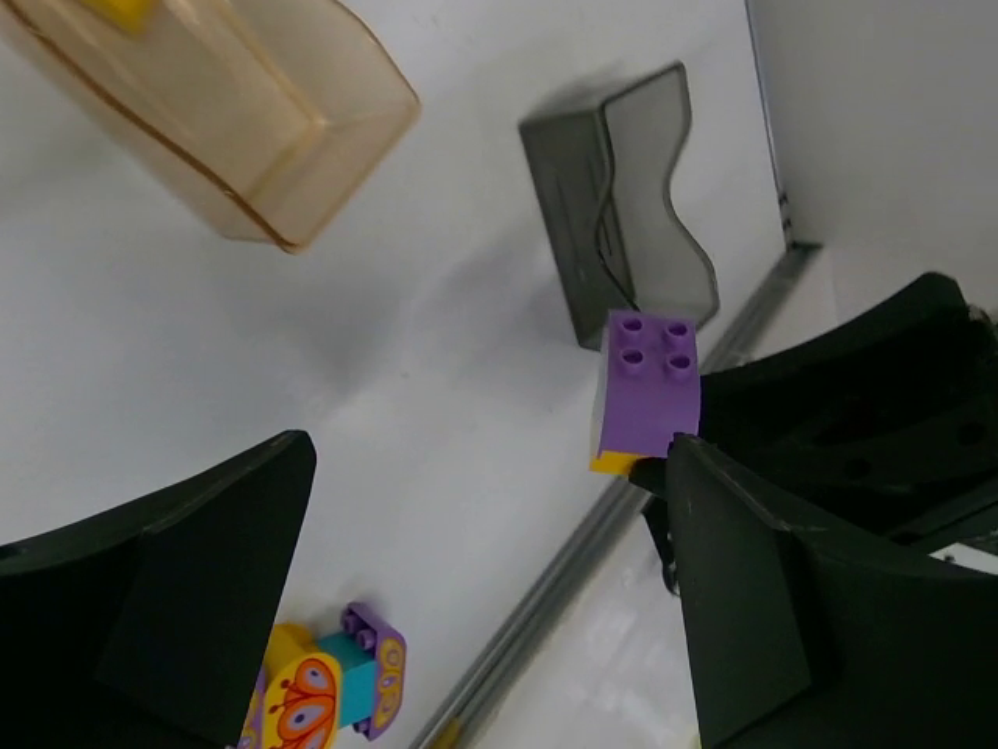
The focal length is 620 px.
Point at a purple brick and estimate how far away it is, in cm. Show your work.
Position in the image: (649, 378)
Edge pixels: (646, 314), (646, 456)
Size in the image = 456 - 314 = 142 px
True size: about 5.2 cm
Depth = focal length * true size / size in the image = 620 * 5.2 / 142 = 22.7 cm
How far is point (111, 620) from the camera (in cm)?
7.5
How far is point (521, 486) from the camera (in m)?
0.406
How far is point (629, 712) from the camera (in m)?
0.551
